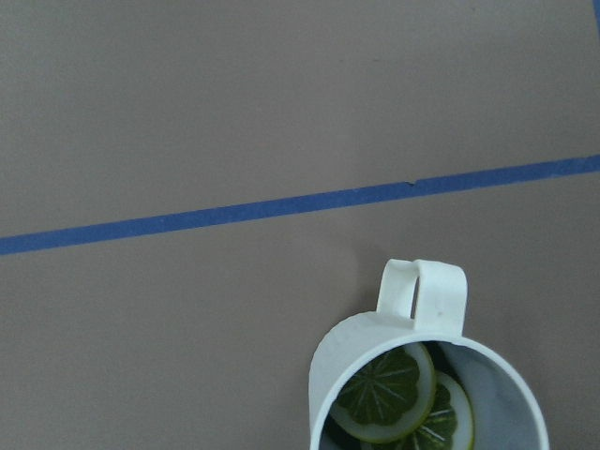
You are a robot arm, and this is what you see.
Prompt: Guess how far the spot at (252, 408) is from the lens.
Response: Around 235 mm.

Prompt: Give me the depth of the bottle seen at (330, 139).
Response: I can't tell, because I don't see any bottle.

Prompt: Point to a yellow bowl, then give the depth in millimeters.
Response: There isn't a yellow bowl in this view.

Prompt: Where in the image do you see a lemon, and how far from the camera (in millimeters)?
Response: (384, 393), 205 mm

